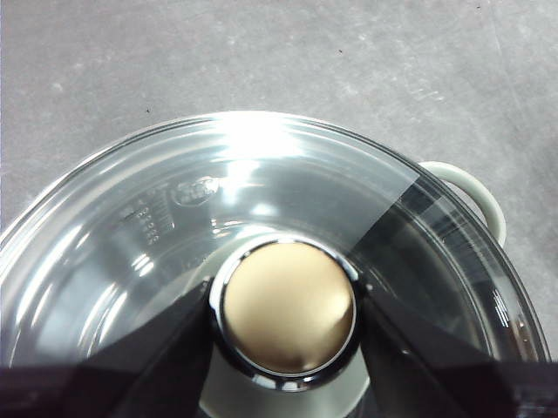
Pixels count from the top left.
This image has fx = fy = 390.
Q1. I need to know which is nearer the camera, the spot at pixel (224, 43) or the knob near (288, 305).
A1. The knob near (288, 305) is closer to the camera.

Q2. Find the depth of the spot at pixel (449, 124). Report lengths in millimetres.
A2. I'd estimate 420 mm.

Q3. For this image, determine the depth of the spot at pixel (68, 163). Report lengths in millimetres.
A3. Approximately 344 mm.

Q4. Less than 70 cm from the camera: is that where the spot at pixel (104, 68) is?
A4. Yes.

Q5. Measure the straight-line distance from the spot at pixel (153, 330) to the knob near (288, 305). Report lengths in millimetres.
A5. The distance is about 35 mm.

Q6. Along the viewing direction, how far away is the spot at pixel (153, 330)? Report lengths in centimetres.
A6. Estimated at 9.3 cm.

